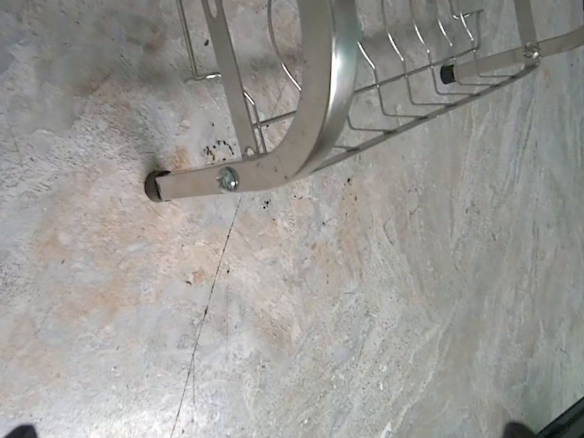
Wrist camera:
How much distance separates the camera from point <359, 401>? The distance between the lens and point <359, 401> is 36cm.
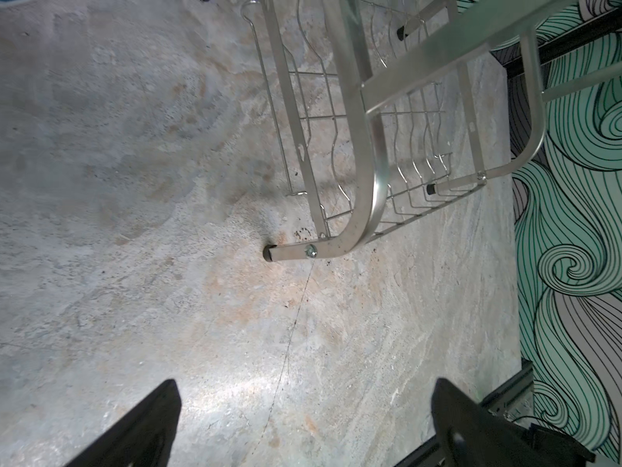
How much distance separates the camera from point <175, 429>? The distance between the lens and point <175, 429> is 9cm.
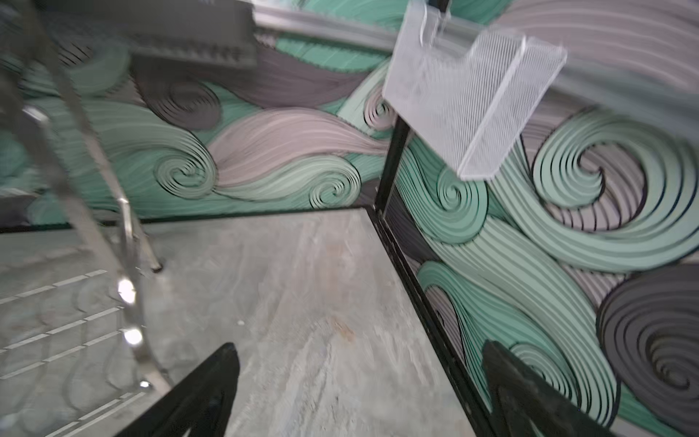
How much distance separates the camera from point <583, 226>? The distance between the lens and point <583, 226> is 29cm.
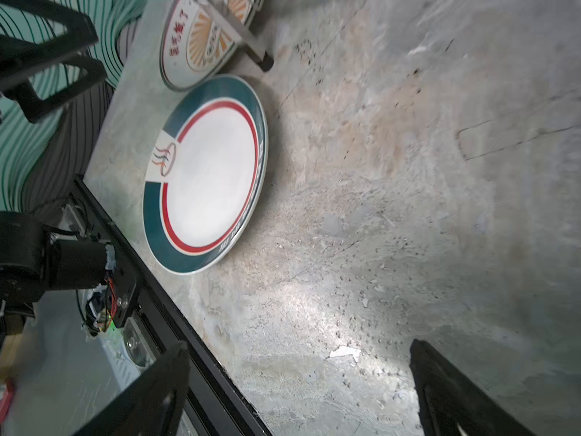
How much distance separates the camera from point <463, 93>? The distance between the lens and point <463, 93> is 15cm.
